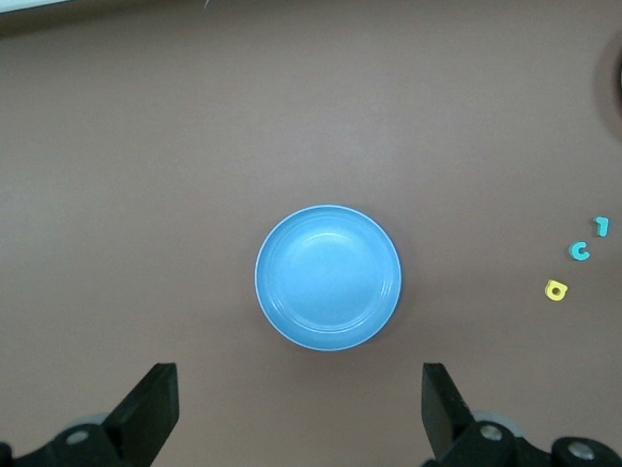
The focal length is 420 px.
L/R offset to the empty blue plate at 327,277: 0.9cm right
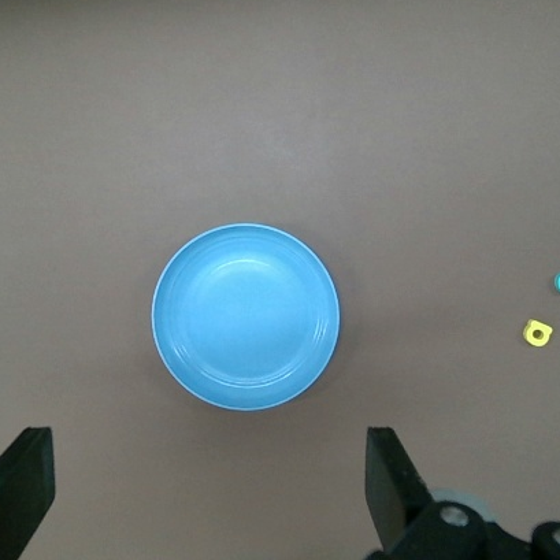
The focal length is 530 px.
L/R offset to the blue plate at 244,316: 0.9cm right
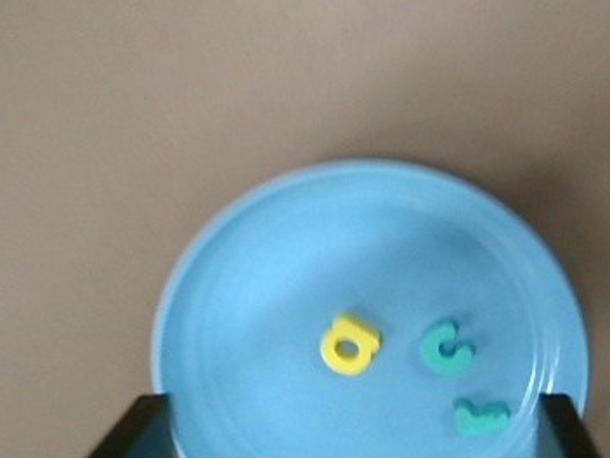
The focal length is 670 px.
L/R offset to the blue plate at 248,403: 6.3cm left
